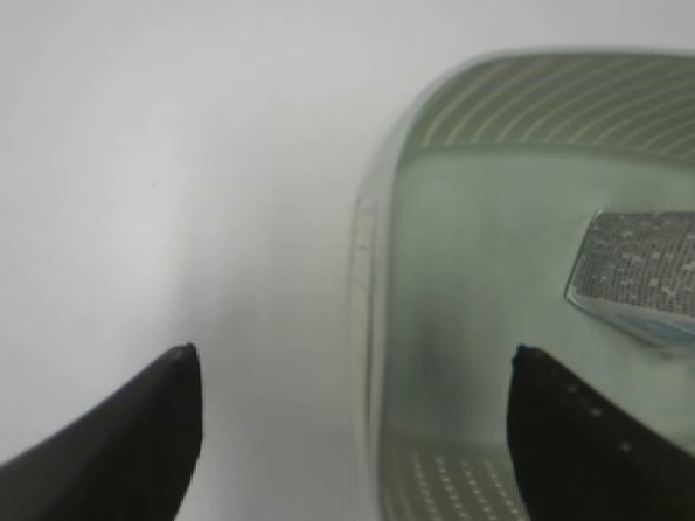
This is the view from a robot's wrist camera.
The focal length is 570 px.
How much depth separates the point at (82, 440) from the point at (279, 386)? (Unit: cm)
14.2
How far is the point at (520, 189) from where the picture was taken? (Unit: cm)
23.6
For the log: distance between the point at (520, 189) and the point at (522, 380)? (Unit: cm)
14.0
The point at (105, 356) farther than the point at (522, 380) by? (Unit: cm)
9.9
